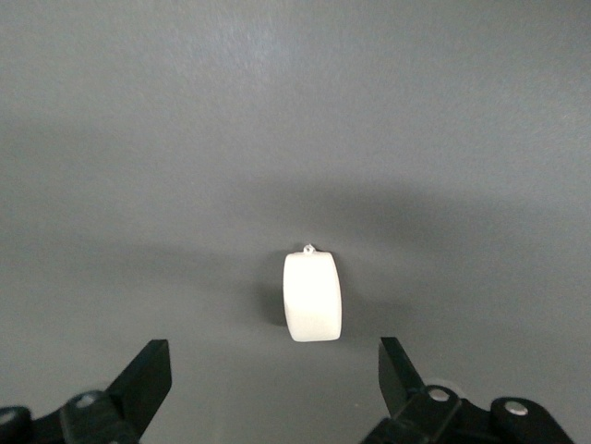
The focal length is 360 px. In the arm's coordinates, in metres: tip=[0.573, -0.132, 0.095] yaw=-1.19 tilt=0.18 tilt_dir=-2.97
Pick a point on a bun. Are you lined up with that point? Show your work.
Bun: pixel (313, 298)
Going straight down, the gripper lands at: (286, 293)
Error right in the picture: about 0.017 m
Error up in the picture: about -0.003 m
Picture right, in the arm's axes = (cos(yaw), sin(yaw)) = (cos(-1.19), sin(-1.19)) = (0.372, -0.928)
Picture up, in the arm's axes = (-sin(yaw), cos(yaw)) = (0.928, 0.372)
Move = error right * picture right + error up * picture up = 0.017 * (0.372, -0.928) + (-0.003) * (0.928, 0.372) = (0.004, -0.017) m
Goal = tip + move = (0.573, -0.132) + (0.004, -0.017) = (0.577, -0.149) m
Distance to move = sqrt(0.004^2 + (-0.017)^2) = 0.017 m
Lined up (within 0.02 m)? 0.017 < 0.02, so yes
